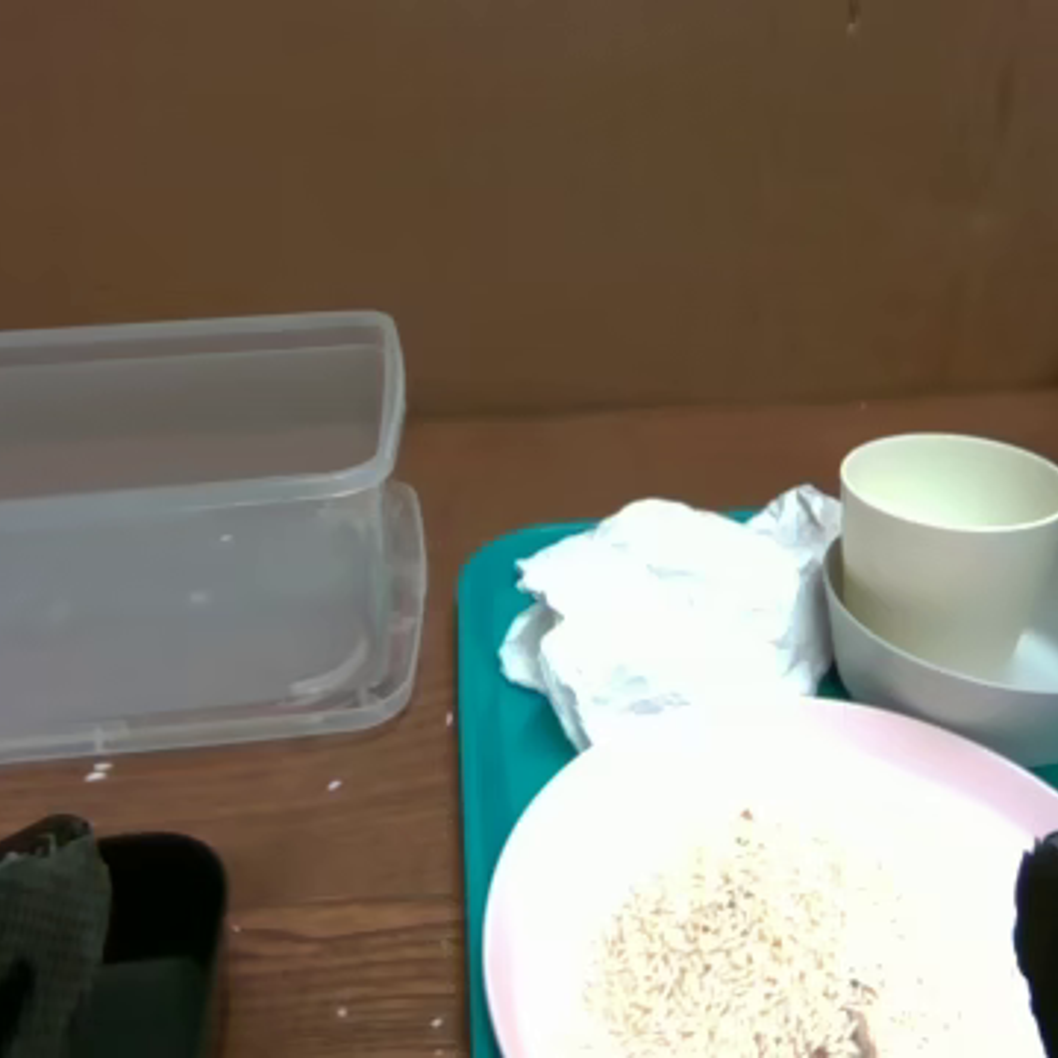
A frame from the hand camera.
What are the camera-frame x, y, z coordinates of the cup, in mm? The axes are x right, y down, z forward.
(145, -11, 355)
